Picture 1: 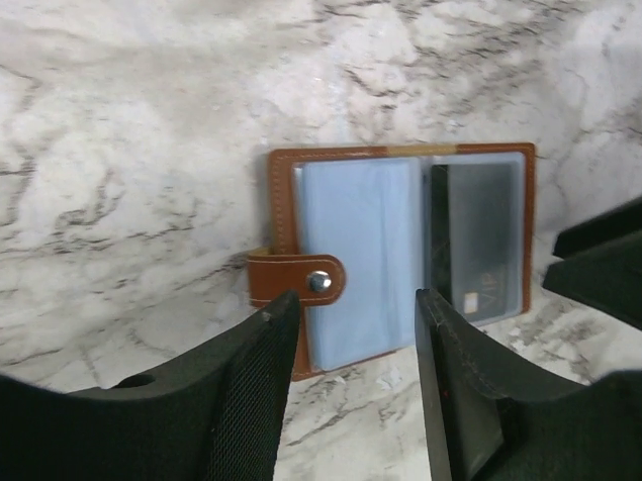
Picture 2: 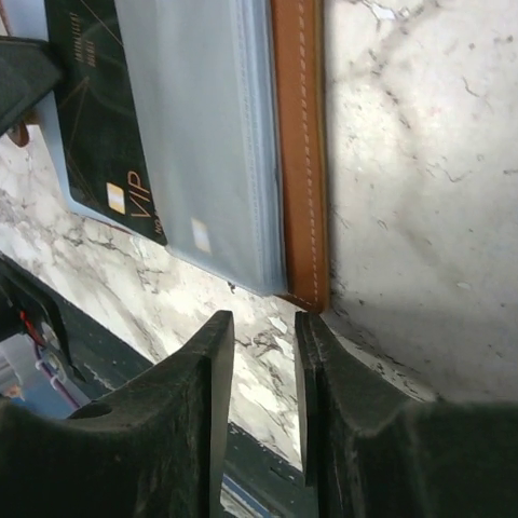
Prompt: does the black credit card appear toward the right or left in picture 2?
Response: Left

